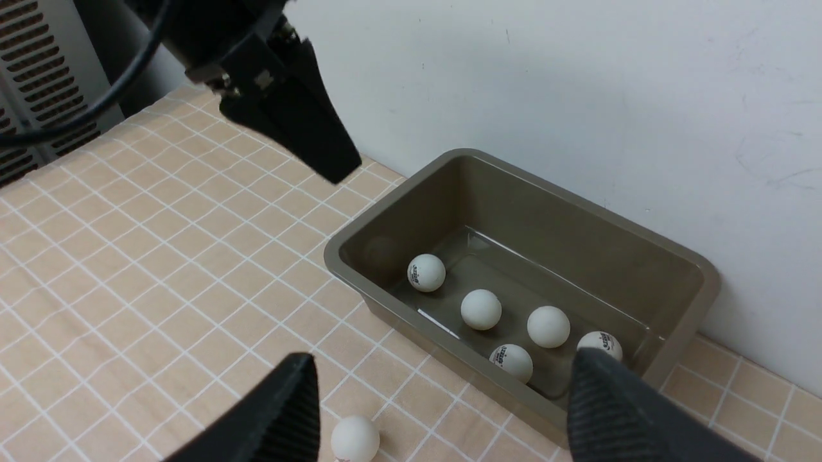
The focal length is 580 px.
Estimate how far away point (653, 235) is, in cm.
55.1
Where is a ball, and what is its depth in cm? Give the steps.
Pixel: (549, 325)
Edge pixels: (526, 327), (569, 327)
Size in pixels = 569 - 526 = 43 px
Physical size ~ 3.9 cm
Depth = focal length * physical size / size in pixels = 580 * 3.9 / 43 = 52.6 cm
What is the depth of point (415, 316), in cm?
48.5
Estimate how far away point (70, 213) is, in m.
0.71
